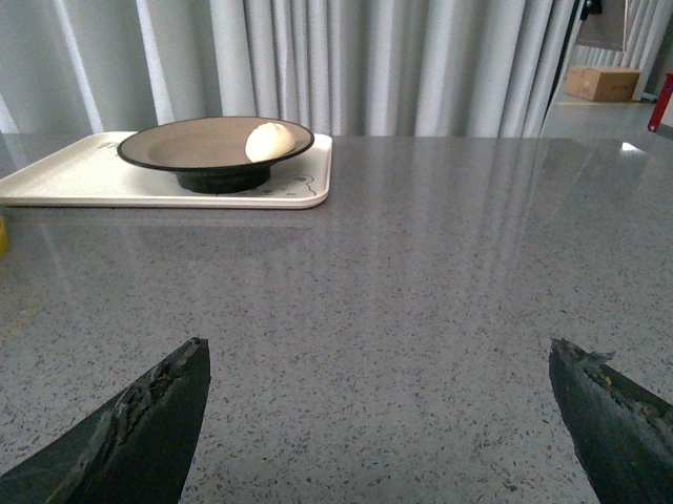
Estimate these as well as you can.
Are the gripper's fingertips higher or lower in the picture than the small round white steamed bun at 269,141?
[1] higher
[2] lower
[2]
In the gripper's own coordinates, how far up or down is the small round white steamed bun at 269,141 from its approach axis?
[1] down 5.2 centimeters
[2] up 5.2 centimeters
[1]
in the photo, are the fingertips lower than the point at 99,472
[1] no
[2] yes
[1]
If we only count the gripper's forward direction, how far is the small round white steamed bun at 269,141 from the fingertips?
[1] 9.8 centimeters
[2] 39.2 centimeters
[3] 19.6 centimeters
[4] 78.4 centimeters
[2]
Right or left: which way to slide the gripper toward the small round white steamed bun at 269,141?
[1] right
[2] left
[2]
